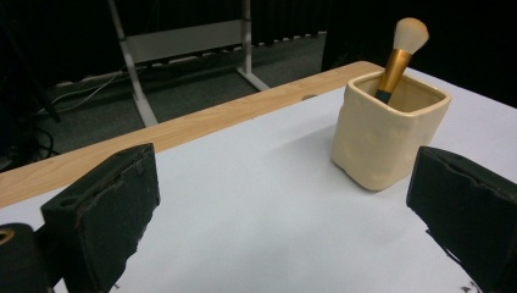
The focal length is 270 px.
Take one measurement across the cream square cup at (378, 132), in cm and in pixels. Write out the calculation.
Physical size ≈ 13.3 cm
Endpoints: (355, 180), (408, 75)
Size in the image = √((408 - 355)² + (180 - 75)²) = 118 px
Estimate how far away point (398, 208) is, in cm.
29.5
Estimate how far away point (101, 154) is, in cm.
38.6
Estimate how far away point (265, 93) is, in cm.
53.3
